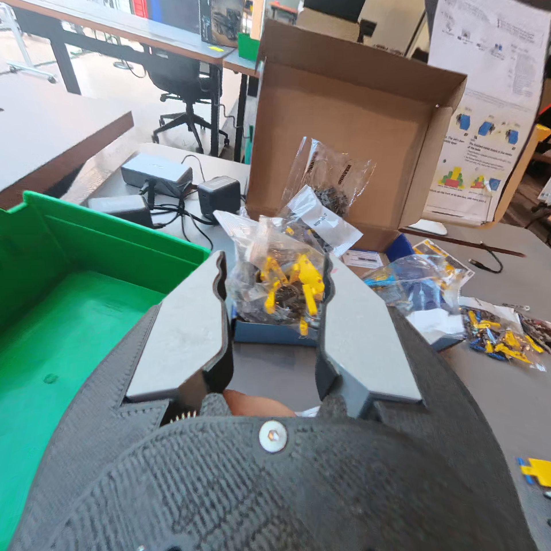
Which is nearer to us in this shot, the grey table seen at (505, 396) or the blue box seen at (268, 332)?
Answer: blue box
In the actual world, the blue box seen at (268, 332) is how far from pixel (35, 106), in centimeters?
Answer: 62.0
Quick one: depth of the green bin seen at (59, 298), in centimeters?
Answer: 28.5
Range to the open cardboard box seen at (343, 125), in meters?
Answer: 0.397
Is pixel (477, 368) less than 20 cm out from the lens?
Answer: No
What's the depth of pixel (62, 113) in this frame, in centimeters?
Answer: 44.7
